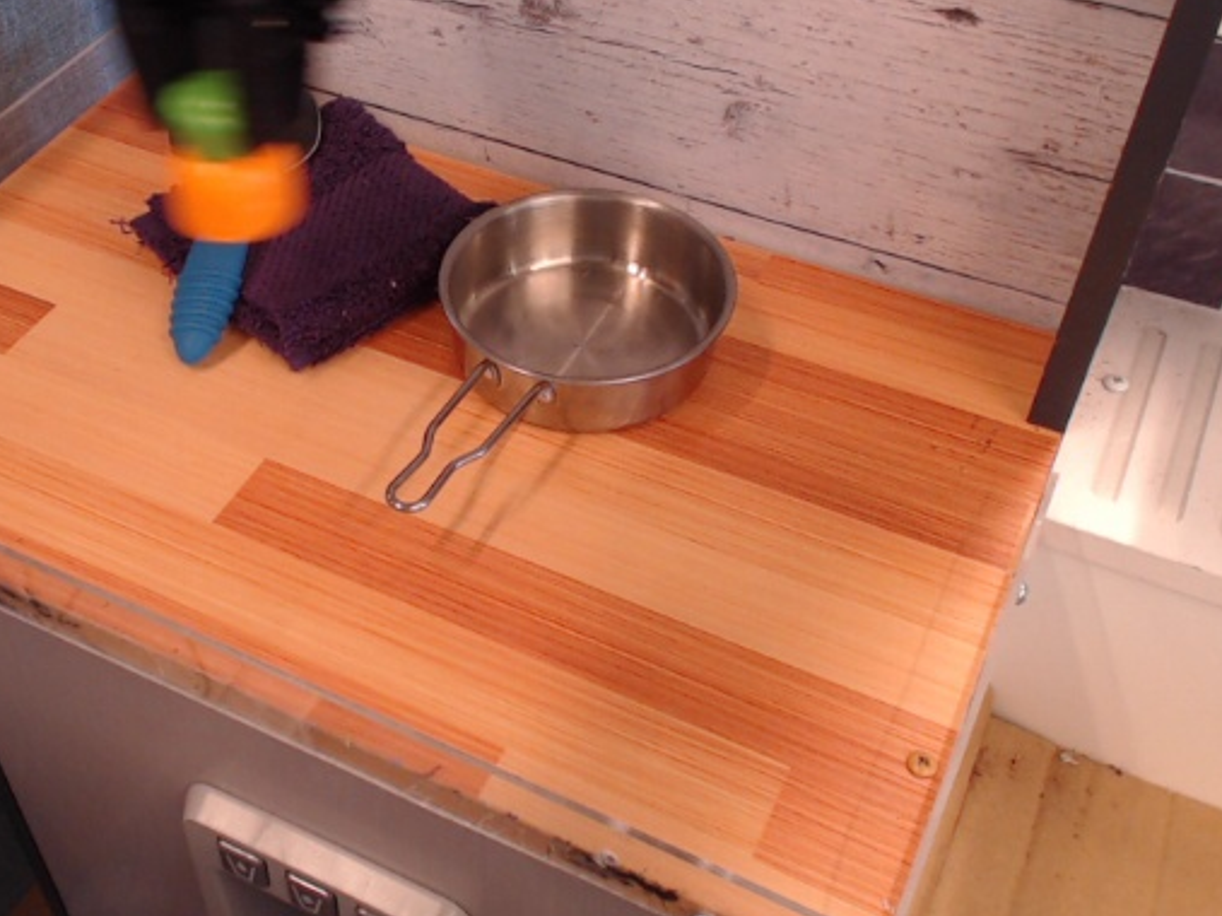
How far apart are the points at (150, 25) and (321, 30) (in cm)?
6.4
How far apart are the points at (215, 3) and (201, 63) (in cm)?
4.1
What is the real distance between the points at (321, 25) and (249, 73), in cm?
2.8
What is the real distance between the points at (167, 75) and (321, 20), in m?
0.071
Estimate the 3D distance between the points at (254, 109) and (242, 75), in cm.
1.1
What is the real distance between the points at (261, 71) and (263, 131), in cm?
2.1
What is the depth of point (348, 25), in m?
0.414
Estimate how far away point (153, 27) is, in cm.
44.4
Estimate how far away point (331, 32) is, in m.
0.409
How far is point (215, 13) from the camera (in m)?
0.430
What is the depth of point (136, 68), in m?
0.451
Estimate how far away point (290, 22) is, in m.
0.416
